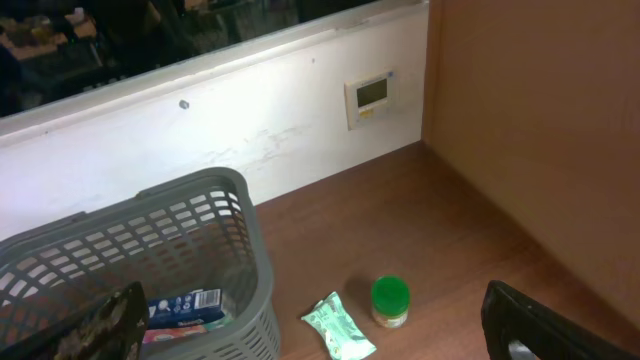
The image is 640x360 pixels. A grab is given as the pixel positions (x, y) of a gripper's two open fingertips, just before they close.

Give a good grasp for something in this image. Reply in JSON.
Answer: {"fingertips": [[365, 298], [414, 304]]}

